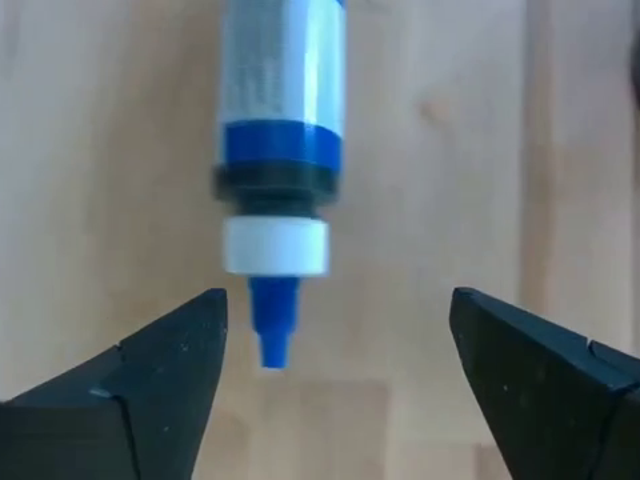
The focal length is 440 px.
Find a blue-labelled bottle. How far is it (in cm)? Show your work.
Location: (282, 34)
Edges: (214, 179), (336, 185)
Apparent size = √((336 - 214)² + (185 - 179)²) = 122 px
Actual size ≈ 3.0 cm
Depth = focal length × actual size / apparent size = 440 × 3.0 / 122 = 10.8 cm
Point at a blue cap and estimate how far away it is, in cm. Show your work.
Location: (274, 288)
Edges: (254, 323), (295, 323)
Apparent size = 295 - 254 = 41 px
Actual size ≈ 1.1 cm
Depth = focal length × actual size / apparent size = 440 × 1.1 / 41 = 11.8 cm
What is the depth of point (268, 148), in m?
0.10
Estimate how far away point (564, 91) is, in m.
0.15
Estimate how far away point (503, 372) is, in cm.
8.9
